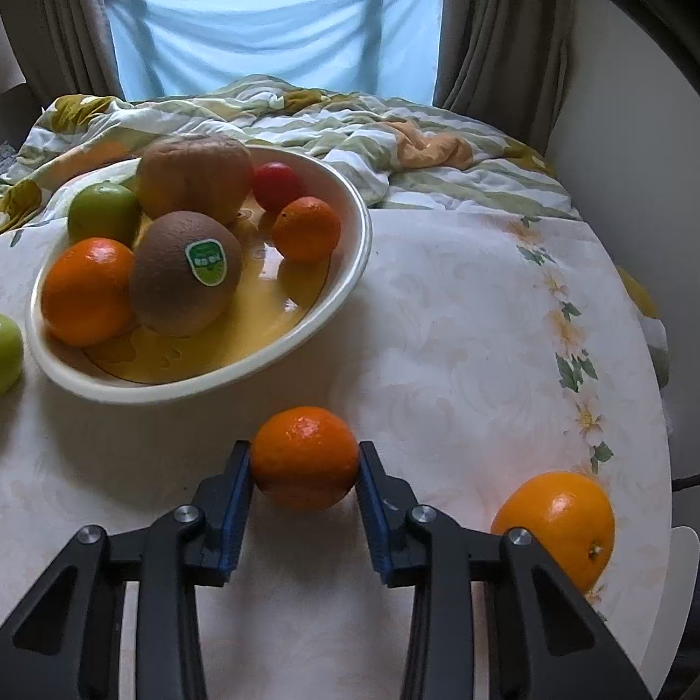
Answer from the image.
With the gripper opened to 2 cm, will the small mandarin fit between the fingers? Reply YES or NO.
NO.
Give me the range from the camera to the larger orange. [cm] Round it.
8 cm.
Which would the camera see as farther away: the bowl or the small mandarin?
The bowl.
